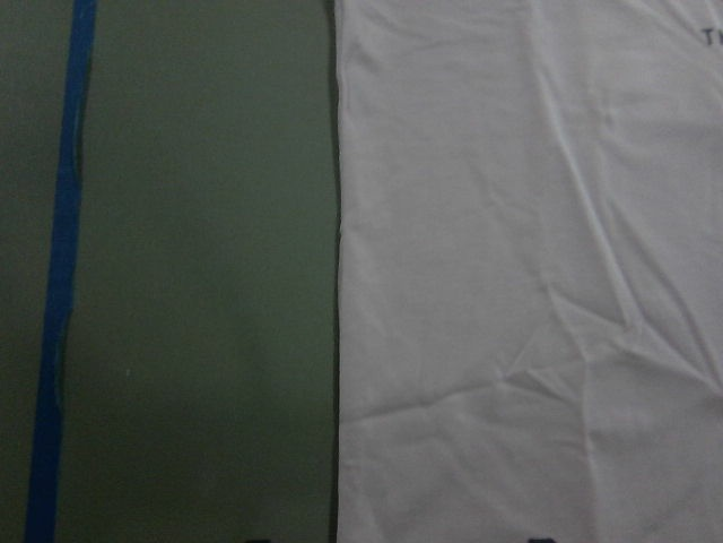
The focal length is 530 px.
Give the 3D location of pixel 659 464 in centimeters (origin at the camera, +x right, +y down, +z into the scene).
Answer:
(11.5, 7.4, 20.3)

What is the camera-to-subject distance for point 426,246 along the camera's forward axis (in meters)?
0.21

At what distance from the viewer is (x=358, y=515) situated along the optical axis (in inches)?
7.47

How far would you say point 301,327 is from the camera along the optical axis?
19.9cm

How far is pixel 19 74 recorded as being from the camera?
20.7cm

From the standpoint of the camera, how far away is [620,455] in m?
0.20

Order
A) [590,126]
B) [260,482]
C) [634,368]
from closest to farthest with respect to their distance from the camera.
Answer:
1. [260,482]
2. [634,368]
3. [590,126]

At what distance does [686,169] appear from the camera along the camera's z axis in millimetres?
232

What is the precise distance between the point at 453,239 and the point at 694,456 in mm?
126

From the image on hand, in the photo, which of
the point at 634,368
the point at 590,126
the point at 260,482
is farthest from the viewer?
the point at 590,126

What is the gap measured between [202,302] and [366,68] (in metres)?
0.12

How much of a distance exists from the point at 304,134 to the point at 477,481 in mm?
151

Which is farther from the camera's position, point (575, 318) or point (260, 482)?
point (575, 318)

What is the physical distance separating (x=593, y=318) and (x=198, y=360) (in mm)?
155

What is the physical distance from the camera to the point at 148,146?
0.21 metres

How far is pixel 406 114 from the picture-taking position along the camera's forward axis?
0.22m

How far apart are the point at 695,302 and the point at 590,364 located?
5.5cm

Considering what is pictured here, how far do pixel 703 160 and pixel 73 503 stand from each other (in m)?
0.29

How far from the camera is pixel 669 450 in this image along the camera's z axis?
204 mm

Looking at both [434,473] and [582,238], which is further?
[582,238]

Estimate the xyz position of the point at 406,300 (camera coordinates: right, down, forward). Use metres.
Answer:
(0.017, 0.010, 0.208)

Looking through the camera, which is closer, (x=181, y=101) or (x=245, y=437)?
(x=245, y=437)

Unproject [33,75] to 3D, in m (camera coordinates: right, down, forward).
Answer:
(-0.131, -0.079, 0.208)
